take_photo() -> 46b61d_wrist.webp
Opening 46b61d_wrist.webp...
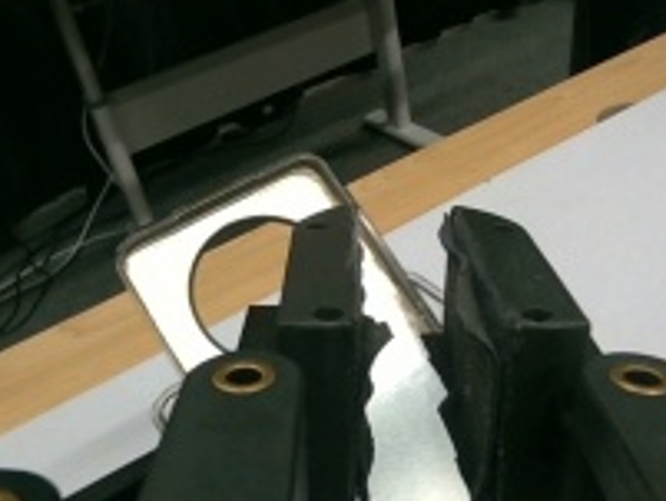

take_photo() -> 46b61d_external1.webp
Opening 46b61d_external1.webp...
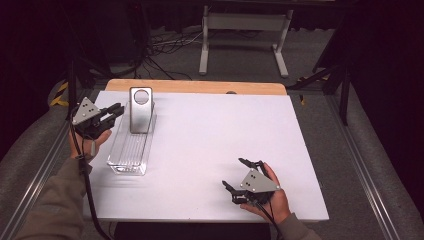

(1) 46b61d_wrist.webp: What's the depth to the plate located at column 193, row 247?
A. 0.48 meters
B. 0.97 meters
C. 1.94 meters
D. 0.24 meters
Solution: D
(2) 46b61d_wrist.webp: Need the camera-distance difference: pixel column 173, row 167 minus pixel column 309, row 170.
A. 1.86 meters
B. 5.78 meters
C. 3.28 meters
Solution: A
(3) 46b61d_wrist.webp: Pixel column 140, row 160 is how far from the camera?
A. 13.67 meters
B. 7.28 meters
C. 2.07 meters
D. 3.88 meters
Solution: C
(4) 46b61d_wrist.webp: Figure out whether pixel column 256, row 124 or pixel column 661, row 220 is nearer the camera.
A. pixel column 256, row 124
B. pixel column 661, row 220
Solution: B
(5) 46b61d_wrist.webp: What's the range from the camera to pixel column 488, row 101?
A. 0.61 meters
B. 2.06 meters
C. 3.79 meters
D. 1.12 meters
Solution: B
